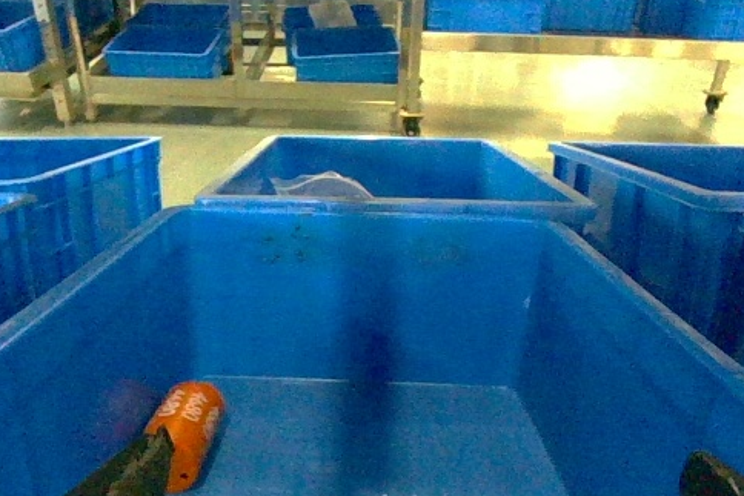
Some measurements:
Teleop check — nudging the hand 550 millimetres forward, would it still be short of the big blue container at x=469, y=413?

nope

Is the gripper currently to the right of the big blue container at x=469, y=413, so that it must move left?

nope

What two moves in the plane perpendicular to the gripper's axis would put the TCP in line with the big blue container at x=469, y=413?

89 millimetres right, then 259 millimetres down

